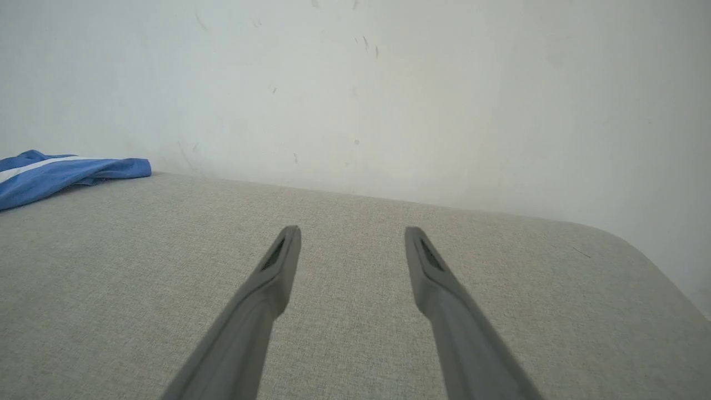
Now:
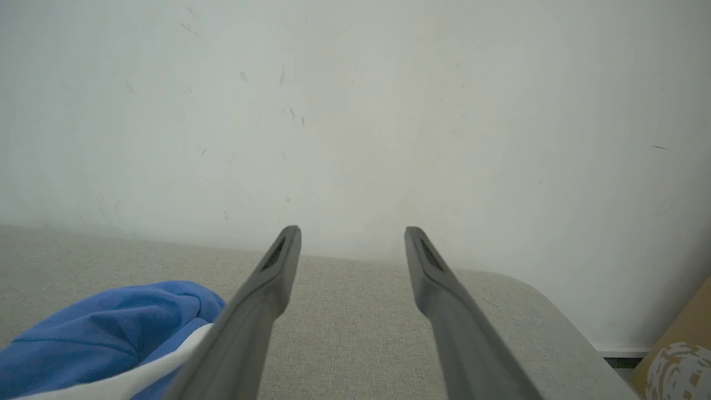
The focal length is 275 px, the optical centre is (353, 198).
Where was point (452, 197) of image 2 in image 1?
[541, 138]
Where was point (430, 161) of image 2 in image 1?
[519, 96]
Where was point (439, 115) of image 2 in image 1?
[538, 39]
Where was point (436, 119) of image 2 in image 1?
[534, 44]
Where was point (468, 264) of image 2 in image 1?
[547, 214]
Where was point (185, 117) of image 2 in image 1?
[255, 54]
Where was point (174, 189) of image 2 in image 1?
[247, 130]
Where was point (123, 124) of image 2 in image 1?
[197, 65]
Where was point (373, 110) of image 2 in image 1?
[457, 35]
